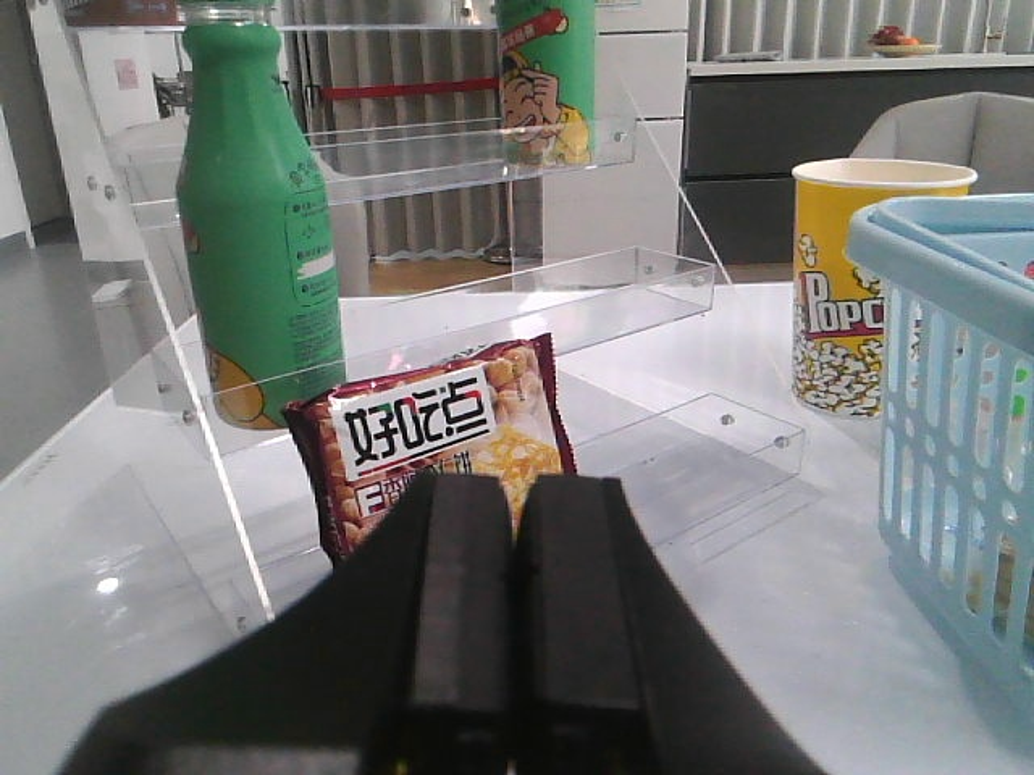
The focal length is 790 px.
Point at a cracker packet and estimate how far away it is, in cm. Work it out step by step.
Pixel: (475, 412)
Edges: (311, 487), (560, 421)
Apparent size = √((560 − 311)² + (487 − 421)²) = 258 px
True size ≈ 13.0 cm
Depth = focal length × true size / apparent size = 790 × 13.0 / 258 = 39.8 cm
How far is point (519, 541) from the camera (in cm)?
10.7
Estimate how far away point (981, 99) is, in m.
1.559
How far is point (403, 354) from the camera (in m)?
0.394
